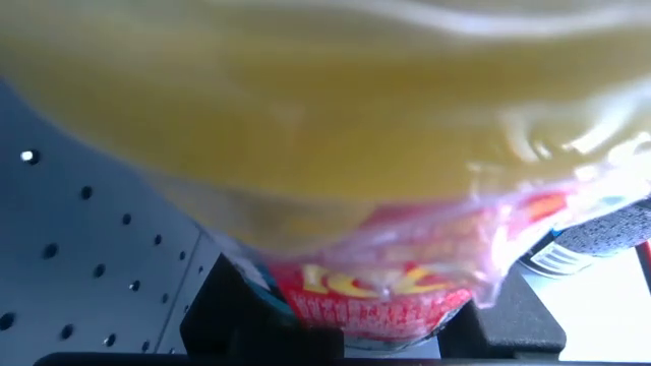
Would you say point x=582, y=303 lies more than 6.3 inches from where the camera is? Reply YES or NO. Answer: YES
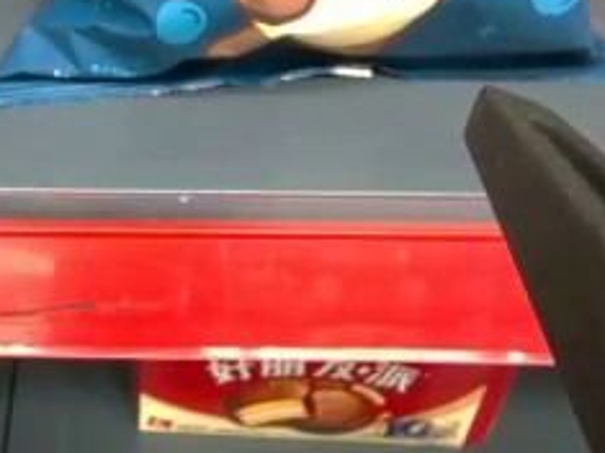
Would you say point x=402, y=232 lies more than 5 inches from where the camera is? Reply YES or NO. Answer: YES
